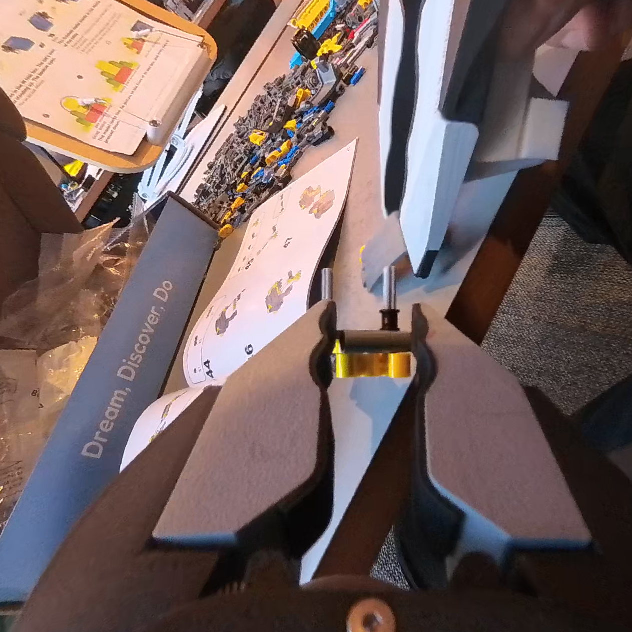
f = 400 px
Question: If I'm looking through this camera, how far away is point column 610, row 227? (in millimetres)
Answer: 351 mm

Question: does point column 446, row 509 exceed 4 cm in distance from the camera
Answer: Yes

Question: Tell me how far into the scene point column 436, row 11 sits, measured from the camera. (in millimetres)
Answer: 128 mm

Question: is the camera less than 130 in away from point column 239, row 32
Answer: Yes

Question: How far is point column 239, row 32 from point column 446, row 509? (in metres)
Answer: 2.41 m

